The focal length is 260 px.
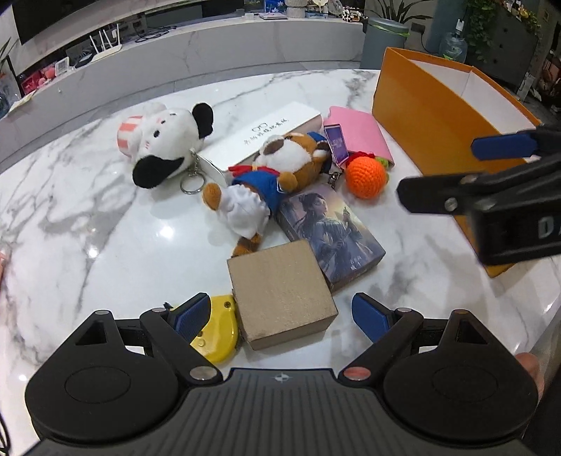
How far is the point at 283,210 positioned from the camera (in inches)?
8.82

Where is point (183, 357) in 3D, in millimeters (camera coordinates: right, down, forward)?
(-28, 35, 66)

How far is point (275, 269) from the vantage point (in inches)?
5.50

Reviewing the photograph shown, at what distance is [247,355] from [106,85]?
5.411 feet

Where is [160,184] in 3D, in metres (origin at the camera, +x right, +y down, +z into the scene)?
(-0.137, -0.058, 0.272)

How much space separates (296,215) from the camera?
0.22 m

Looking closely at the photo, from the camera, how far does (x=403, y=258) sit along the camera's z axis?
22.6 cm

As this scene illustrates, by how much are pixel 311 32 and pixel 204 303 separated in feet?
5.58

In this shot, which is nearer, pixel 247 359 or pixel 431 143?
pixel 247 359

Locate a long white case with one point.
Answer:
(261, 135)

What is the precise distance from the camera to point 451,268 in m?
0.22

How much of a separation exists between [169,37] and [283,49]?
0.68 meters

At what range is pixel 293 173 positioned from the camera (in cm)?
21.4

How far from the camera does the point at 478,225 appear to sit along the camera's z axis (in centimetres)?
6.7

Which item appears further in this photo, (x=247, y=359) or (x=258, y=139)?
(x=258, y=139)

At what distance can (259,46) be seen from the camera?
1.24m

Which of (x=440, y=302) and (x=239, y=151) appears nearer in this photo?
(x=440, y=302)

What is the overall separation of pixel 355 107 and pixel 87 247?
1.362 ft
